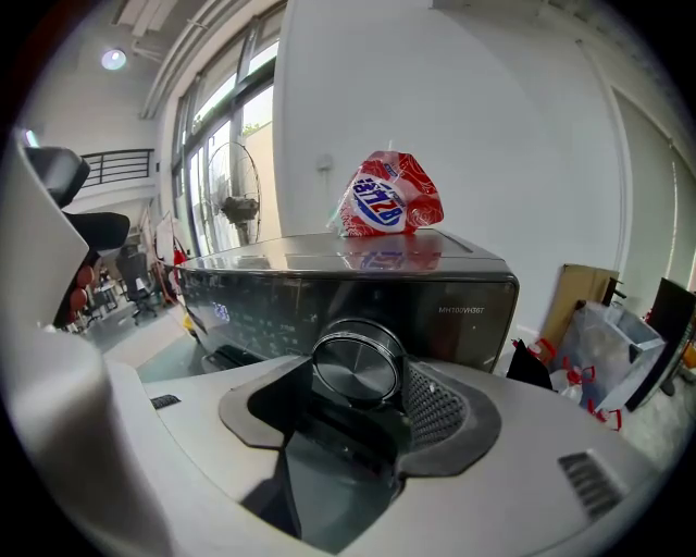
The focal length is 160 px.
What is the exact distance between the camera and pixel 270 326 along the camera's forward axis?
13.9 cm

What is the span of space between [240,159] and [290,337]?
7.229 feet

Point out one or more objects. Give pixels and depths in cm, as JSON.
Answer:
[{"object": "round silver dial", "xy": [358, 364], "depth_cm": 9.5}]

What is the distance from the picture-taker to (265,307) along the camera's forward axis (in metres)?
0.135

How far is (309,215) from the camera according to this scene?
959 mm

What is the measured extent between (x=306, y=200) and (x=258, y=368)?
1.039 m

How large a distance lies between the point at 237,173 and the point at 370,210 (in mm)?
2035

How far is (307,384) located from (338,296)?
5.9 cm

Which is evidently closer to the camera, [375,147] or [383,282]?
[383,282]

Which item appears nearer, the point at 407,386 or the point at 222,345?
the point at 407,386

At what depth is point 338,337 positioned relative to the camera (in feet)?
0.310

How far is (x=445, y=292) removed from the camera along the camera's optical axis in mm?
90

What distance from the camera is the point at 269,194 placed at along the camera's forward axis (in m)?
1.317

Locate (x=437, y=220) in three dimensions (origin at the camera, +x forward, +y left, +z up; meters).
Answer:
(0.339, -0.187, 0.129)

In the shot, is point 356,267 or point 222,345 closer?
point 356,267

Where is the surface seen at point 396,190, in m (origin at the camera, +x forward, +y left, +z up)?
(0.305, -0.084, 0.175)

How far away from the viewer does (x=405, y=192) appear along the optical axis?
304 mm

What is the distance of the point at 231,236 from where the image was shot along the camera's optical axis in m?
1.786
